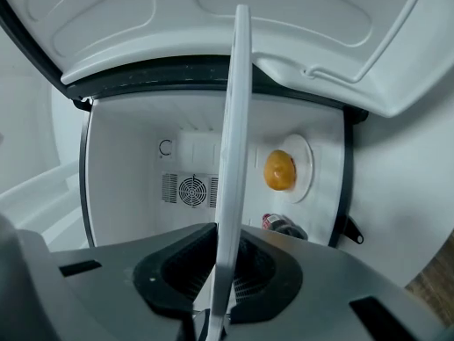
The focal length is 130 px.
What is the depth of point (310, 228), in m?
0.194
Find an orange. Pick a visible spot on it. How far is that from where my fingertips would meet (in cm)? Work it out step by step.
Where the fingertips would meet: pixel (213, 221), depth ≈ 10.7 cm
Orange: pixel (279, 169), depth ≈ 25.7 cm
Ahead = object depth − fingertip depth = 25.7 − 10.7 = 15.0 cm
Right of the fingertips ≈ 12.5 cm
Down from the fingertips ≈ -3.3 cm
Straight-line distance = √(ahead² + right² + down²) = √(15.0² + 12.5² + (-3.3)²) = 19.8 cm
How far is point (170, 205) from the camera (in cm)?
37.7
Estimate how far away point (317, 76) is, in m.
0.068
